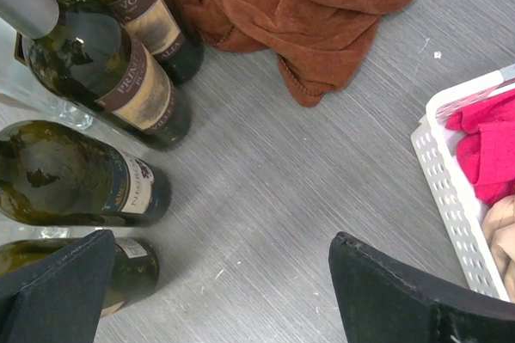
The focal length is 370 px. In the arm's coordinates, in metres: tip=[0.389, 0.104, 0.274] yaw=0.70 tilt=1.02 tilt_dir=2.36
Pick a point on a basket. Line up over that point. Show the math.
Basket: at (462, 209)
Spot straight below the gripper: (257, 244)
Offset right in the image ≈ 0.179 m
Offset up in the image ≈ 0.029 m
Image right, in the arm's axes = (cos(yaw), sin(yaw)) = (cos(0.70), sin(0.70)) = (0.765, 0.644)
Image up, in the arm's axes = (-sin(yaw), cos(yaw)) = (-0.644, 0.765)
Move = offset right · image right + offset up · image up = 0.179 · (0.765, 0.644) + 0.029 · (-0.644, 0.765) = (0.118, 0.137) m
Target = tip + move = (0.389, 0.104) + (0.118, 0.137) = (0.507, 0.241) m
Length of the move = √(0.118² + 0.137²) = 0.181 m
Lined up already (within 0.02 m)? 0.181 ≥ 0.02, so no
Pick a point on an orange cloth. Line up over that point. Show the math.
Orange cloth: at (307, 20)
Spot straight below the gripper: (257, 244)
Offset right in the image ≈ 0.057 m
Offset up in the image ≈ 0.228 m
Image right, in the arm's axes = (cos(yaw), sin(yaw)) = (cos(0.70), sin(0.70)) = (0.765, 0.644)
Image up, in the arm's axes = (-sin(yaw), cos(yaw)) = (-0.644, 0.765)
Move = offset right · image right + offset up · image up = 0.057 · (0.765, 0.644) + 0.228 · (-0.644, 0.765) = (-0.103, 0.211) m
Target = tip + move = (0.389, 0.104) + (-0.103, 0.211) = (0.286, 0.315) m
Length of the move = √((-0.103)² + 0.211²) = 0.235 m
Lined up already (within 0.02 m)? 0.235 ≥ 0.02, so no
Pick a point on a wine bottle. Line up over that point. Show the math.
Wine bottle: at (135, 273)
Spot straight below the gripper: (257, 244)
Offset right in the image ≈ -0.111 m
Offset up in the image ≈ -0.027 m
Image right, in the arm's axes = (cos(yaw), sin(yaw)) = (cos(0.70), sin(0.70)) = (0.765, 0.644)
Image up, in the arm's axes = (-sin(yaw), cos(yaw)) = (-0.644, 0.765)
Move = offset right · image right + offset up · image up = -0.111 · (0.765, 0.644) + (-0.027) · (-0.644, 0.765) = (-0.068, -0.092) m
Target = tip + move = (0.389, 0.104) + (-0.068, -0.092) = (0.321, 0.012) m
Length of the move = √((-0.068)² + (-0.092)²) = 0.114 m
Lined up already (within 0.02 m)? 0.114 ≥ 0.02, so no
